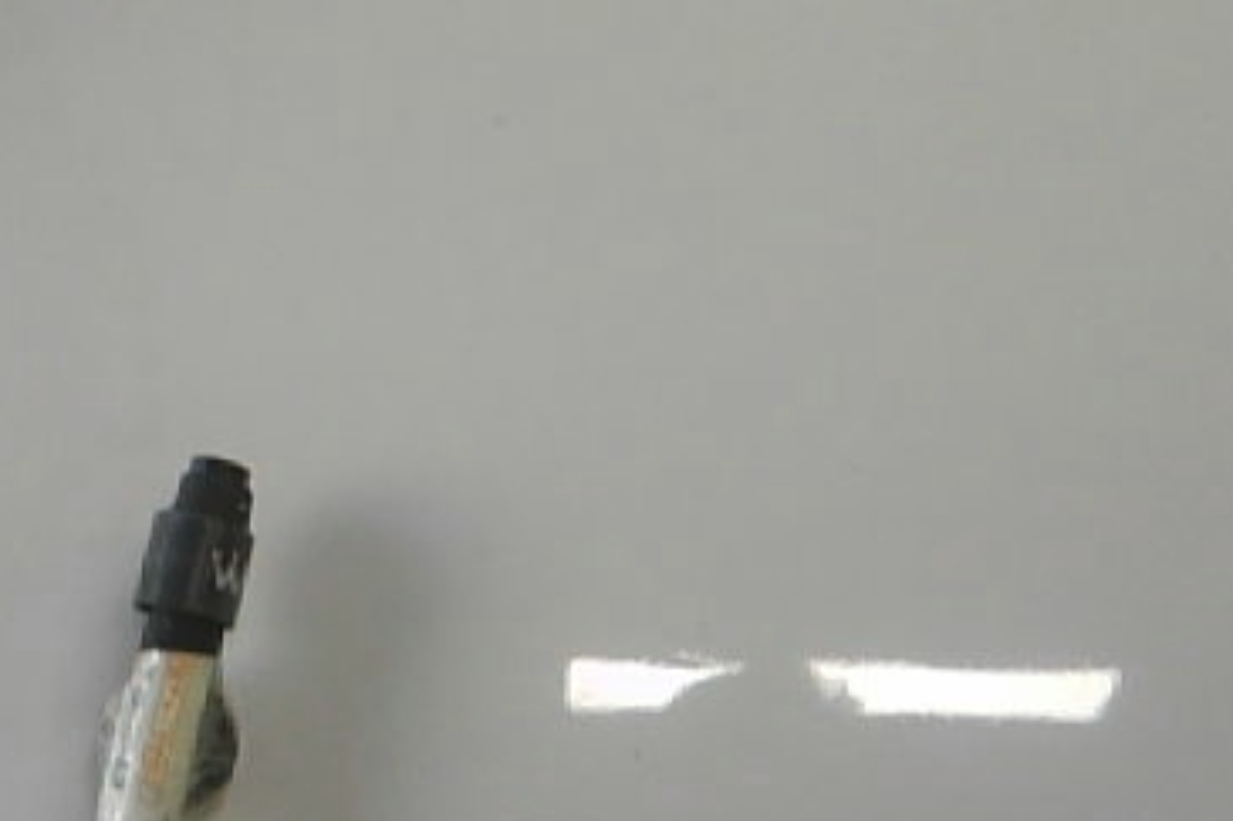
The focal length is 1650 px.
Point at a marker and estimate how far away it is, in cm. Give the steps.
Location: (197, 562)
Edge pixels: (102, 784), (183, 804)
Span in pixels = sqrt((183 - 102)^2 + (804 - 784)^2) = 83 px
Actual span: about 1.7 cm
Depth = focal length * actual span / span in pixels = 1650 * 1.7 / 83 = 33.8 cm
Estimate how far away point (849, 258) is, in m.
0.382
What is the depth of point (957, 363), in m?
0.380
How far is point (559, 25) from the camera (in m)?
0.385
